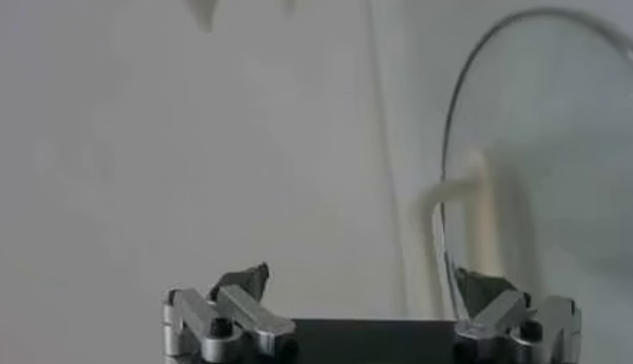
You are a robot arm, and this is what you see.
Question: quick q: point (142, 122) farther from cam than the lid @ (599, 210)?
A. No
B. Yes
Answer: B

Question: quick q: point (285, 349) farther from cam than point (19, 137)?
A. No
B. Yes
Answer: A

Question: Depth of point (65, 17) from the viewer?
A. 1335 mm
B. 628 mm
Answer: B

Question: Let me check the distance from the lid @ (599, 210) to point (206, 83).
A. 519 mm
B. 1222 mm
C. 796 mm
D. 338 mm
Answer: A

